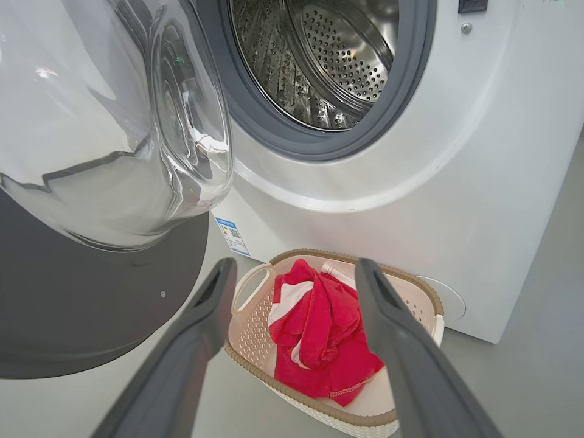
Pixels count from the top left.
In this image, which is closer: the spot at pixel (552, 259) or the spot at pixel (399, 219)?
The spot at pixel (399, 219), by the look of it.

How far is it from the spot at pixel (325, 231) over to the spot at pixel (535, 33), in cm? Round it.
The distance is about 34 cm.

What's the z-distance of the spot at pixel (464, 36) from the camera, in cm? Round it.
I'd say 25 cm.

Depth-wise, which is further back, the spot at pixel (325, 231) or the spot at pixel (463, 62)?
It would be the spot at pixel (325, 231).

